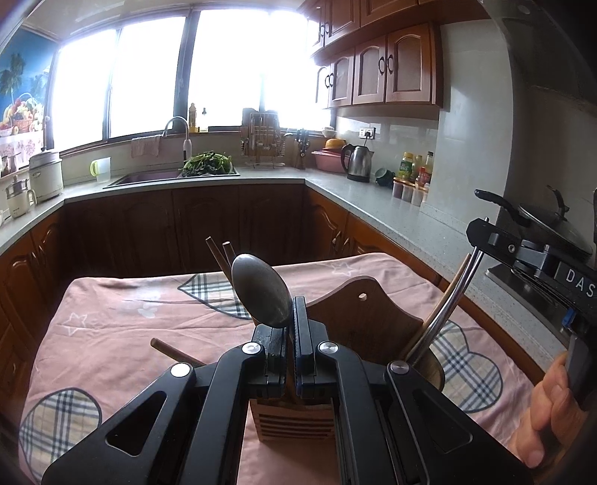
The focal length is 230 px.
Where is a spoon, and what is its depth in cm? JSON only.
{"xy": [260, 288], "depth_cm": 8.6}
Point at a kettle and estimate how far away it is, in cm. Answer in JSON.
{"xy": [359, 164], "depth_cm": 128.7}
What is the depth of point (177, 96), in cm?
136.6
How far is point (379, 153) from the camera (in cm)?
135.1
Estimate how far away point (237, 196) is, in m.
1.153
